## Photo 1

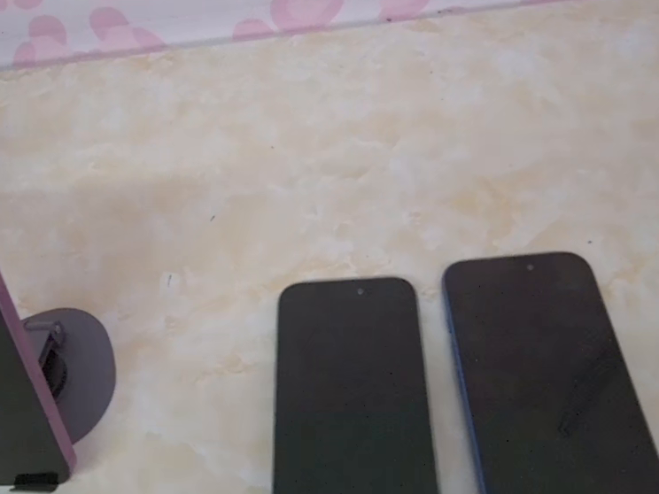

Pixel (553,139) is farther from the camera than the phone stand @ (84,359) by 8 centimetres.
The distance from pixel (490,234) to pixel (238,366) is 15 centimetres.
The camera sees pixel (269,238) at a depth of 35 centimetres.
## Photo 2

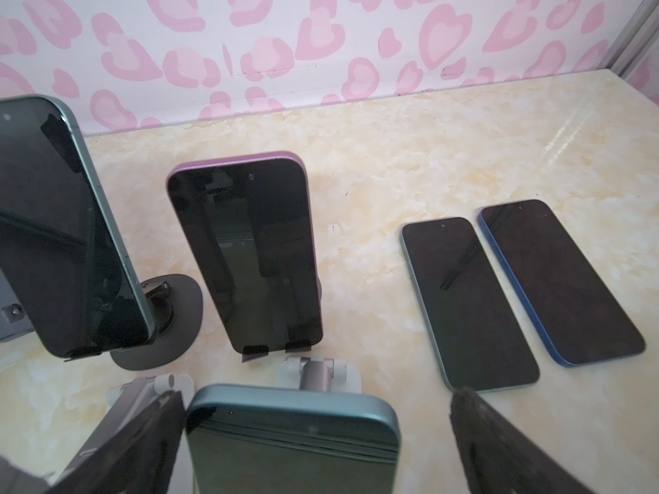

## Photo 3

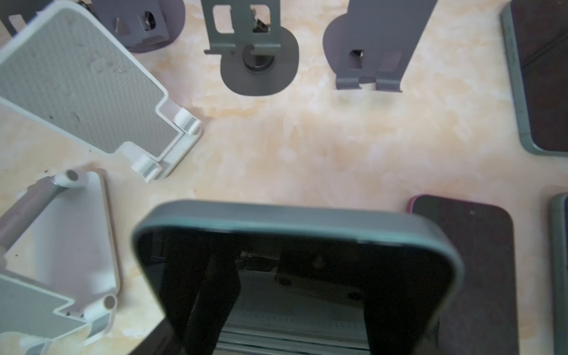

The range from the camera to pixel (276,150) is 18 centimetres.
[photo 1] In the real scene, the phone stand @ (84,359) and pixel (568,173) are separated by 29 centimetres, point to point.
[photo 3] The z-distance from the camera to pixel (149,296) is 16 centimetres.
